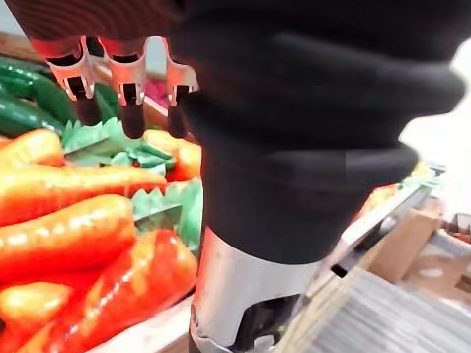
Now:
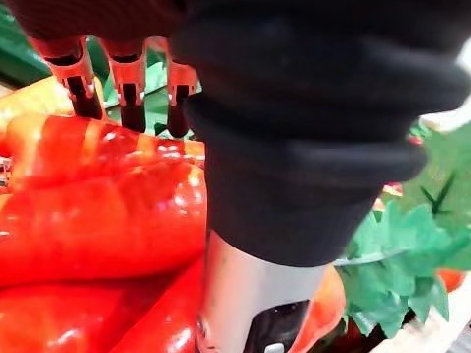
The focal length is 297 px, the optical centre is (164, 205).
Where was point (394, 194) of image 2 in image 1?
hidden
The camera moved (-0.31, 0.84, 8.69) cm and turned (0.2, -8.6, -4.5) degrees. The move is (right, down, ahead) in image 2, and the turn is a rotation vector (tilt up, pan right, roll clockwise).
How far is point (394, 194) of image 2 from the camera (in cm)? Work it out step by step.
Same point in image 1: hidden, so can't triangulate
Depth ~ 15.4 cm
